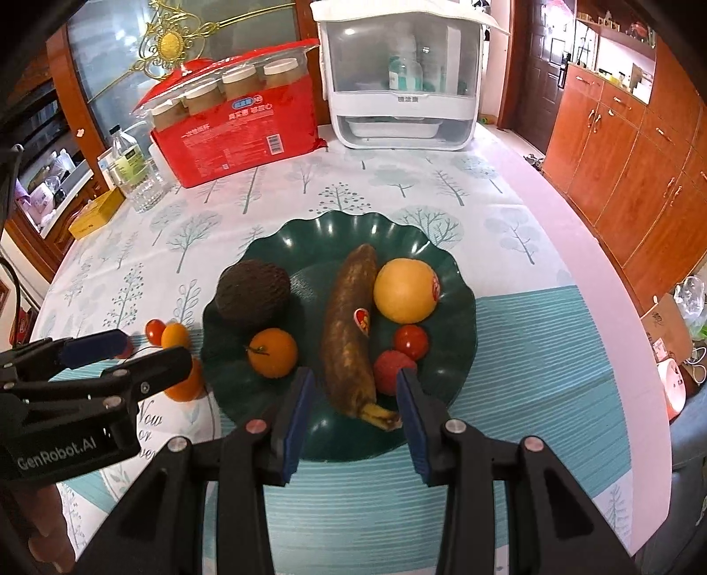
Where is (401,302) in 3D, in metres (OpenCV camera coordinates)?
(0.036, -0.002, 0.202)

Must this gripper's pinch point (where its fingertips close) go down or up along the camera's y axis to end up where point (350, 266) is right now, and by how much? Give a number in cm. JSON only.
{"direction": "up", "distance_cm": 6.7}

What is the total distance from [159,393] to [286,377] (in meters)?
0.146

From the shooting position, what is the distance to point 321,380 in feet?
0.682

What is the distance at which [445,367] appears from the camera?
0.626ft

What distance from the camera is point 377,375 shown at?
18.2 cm

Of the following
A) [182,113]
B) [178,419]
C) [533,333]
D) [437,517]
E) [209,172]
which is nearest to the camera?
[437,517]

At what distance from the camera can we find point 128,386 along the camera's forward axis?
0.247 feet

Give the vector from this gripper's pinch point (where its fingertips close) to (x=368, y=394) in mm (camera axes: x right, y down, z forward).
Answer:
(8, 19, 32)

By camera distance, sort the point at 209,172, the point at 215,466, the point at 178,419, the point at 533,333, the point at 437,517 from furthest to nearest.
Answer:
the point at 209,172, the point at 533,333, the point at 178,419, the point at 437,517, the point at 215,466

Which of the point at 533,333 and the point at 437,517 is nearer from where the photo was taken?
the point at 437,517

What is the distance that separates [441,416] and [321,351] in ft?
0.402

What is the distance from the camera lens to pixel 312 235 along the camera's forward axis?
281 millimetres

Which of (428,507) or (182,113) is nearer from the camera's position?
(428,507)

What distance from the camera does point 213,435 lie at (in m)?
0.190

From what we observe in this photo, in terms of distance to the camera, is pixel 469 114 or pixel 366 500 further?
pixel 469 114

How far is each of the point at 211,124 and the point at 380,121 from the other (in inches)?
11.00

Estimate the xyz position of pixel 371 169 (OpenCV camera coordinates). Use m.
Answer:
(0.026, -0.209, 0.381)

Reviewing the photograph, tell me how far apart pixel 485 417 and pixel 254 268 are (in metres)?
0.224

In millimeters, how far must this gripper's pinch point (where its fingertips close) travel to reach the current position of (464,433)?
66

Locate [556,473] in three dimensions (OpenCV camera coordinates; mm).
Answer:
(57, 48, 49)

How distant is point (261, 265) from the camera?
0.213 m

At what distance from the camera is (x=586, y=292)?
0.237 m

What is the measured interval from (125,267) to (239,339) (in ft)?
0.981

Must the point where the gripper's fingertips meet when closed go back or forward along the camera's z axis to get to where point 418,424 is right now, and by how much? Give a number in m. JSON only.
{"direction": "back", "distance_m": 0.048}

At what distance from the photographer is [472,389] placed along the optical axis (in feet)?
0.654

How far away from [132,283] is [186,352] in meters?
0.307
